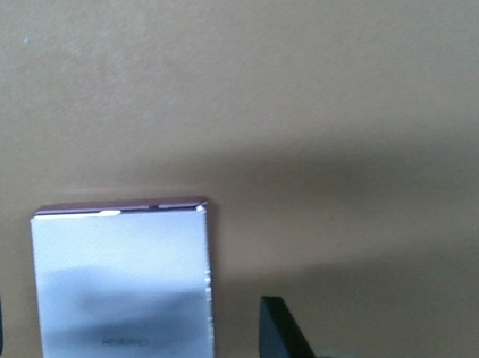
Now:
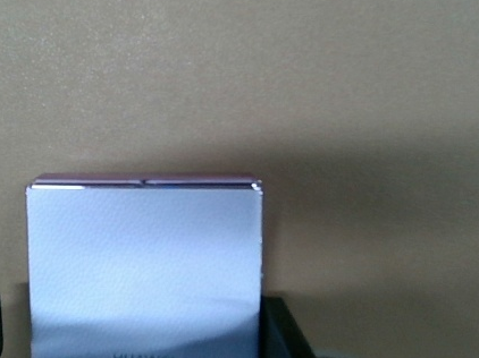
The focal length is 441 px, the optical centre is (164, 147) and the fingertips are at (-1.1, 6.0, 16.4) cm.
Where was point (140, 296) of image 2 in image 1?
[119, 294]
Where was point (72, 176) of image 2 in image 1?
[64, 206]
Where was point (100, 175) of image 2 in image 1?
[86, 204]
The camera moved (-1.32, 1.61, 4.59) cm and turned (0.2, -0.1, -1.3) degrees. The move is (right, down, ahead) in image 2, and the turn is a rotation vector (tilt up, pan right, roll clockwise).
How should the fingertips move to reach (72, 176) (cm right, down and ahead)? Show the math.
Same point in image 1: (64, 206)
Lens distortion: small
Without the rotation = (64, 206) rotated by (-0.2, 0.1, 1.3) degrees = (63, 205)
Shift in y = 205 - 176 = 29 px
Pixels from centre = 205 - 147 = 58 px
Depth = (focal length * move down - pixels from centre * move ahead) / shift = (441 * 1.61 - 58 * 4.59) / 29 = (710.01 - 266.22) / 29 = 443.79 / 29 = 15.3 cm
Right of the camera = (x - centre x) * depth / focal length = (72 - 164) * 15.3 / 441 = -3.2 cm
Down from the camera = (y - centre y) * depth / focal length = (176 - 147) * 15.3 / 441 = 1.0 cm
Offset = (right, down, depth) - fingertips = (-3.2, 1.0, 15.3) - (-1.1, 6.0, 16.4) = (-2.1, -5.0, -1.1) cm
Between the fingers? no
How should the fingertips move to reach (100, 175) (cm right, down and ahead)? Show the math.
Same point in image 1: (86, 204)
Lens distortion: small
Without the rotation = (86, 204) rotated by (-0.2, 0.1, 1.3) degrees = (85, 204)
Shift in y = 204 - 175 = 29 px
Pixels from centre = 204 - 147 = 57 px
Depth = (focal length * move down - pixels from centre * move ahead) / shift = (441 * 1.61 - 57 * 4.59) / 29 = (710.01 - 261.63) / 29 = 448.38 / 29 = 15.5 cm
Right of the camera = (x - centre x) * depth / focal length = (100 - 164) * 15.5 / 441 = -2.2 cm
Down from the camera = (y - centre y) * depth / focal length = (175 - 147) * 15.5 / 441 = 1.0 cm
Offset = (right, down, depth) - fingertips = (-2.2, 1.0, 15.5) - (-1.1, 6.0, 16.4) = (-1.1, -5.0, -0.9) cm
Between the fingers? no
